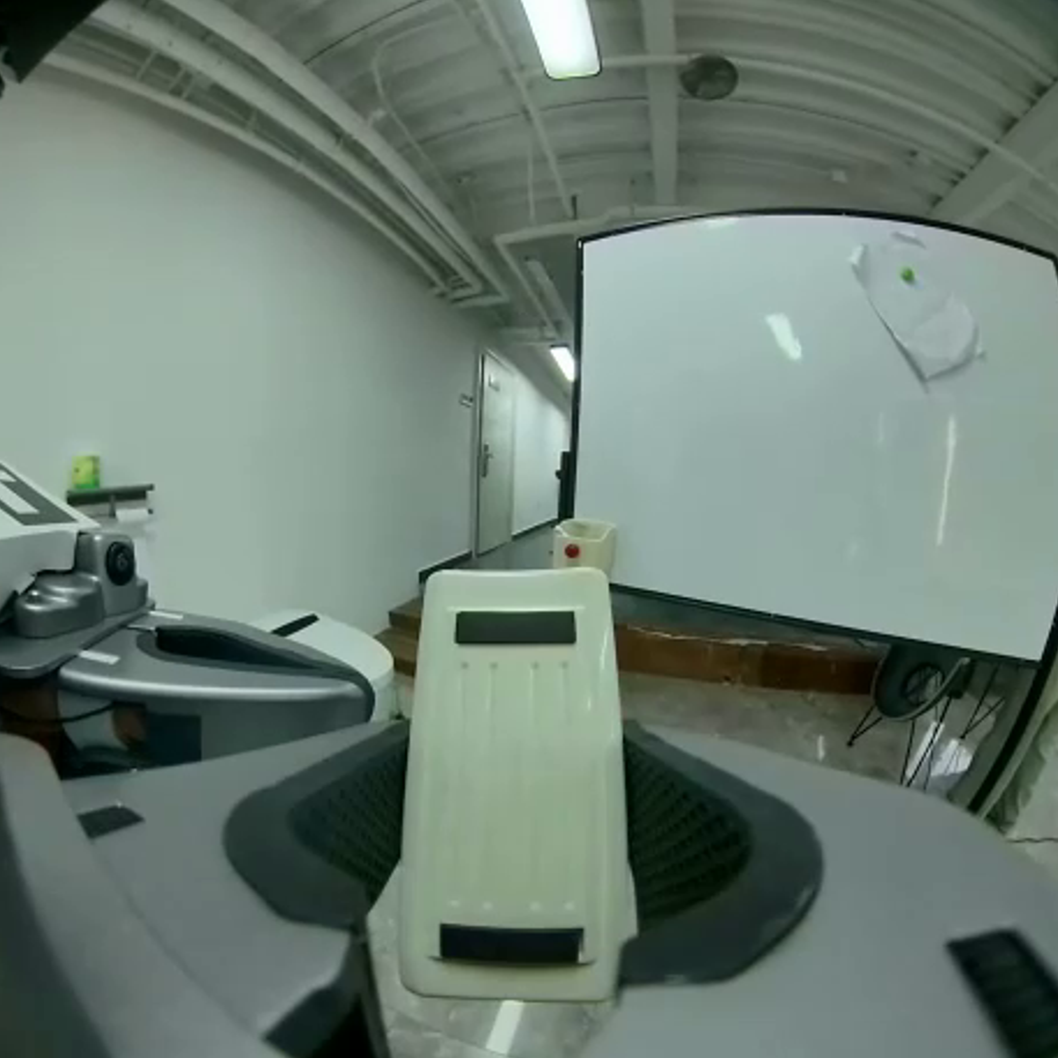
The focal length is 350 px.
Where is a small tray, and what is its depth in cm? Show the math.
Position in the image: (579, 538)
Opposite edges: (553, 542), (613, 548)
Size in pixels = sqrt((613 - 553)**2 + (548 - 542)**2) = 60 px
Real size ~ 13.5 cm
Distance from the camera = focal length * real size / size in pixels = 350 * 13.5 / 60 = 78.8 cm
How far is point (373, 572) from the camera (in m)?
2.158
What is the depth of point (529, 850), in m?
0.066
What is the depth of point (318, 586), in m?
1.751
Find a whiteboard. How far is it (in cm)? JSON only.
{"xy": [818, 420], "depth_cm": 54.3}
